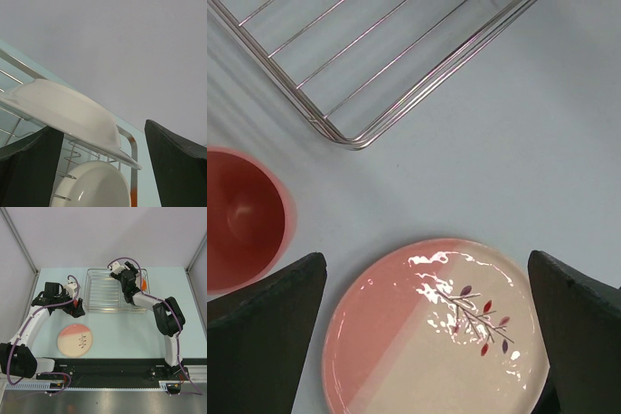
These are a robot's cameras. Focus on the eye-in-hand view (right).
What's the camera depth reading for the orange cup located at (x=209, y=217)? Roughly is fine. Write numbers in words.
=> twenty-five centimetres
Does the orange cup located at (x=209, y=217) appear on the left or right relative to the tool tip?
=> left
